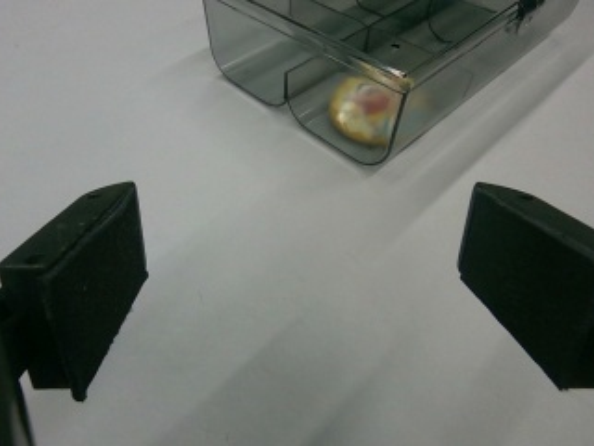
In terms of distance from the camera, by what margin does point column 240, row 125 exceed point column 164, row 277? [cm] about 5.5 cm
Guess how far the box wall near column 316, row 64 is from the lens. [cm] about 16.8 cm
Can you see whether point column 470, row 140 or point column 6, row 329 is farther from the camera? point column 470, row 140
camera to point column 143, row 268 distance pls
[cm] about 9.8 cm
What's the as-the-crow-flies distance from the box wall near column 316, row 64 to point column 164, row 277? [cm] about 10.6 cm
